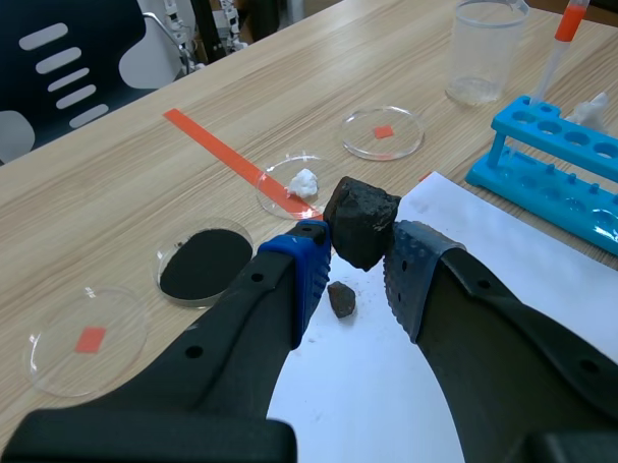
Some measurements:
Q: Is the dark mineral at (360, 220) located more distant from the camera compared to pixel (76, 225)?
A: No.
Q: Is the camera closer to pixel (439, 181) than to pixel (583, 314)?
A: No.
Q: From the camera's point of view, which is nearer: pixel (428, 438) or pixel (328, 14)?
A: Pixel (428, 438).
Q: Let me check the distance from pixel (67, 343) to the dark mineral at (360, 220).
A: About 284 mm.
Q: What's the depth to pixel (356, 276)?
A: About 328 mm.
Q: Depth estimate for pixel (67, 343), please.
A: About 312 mm.
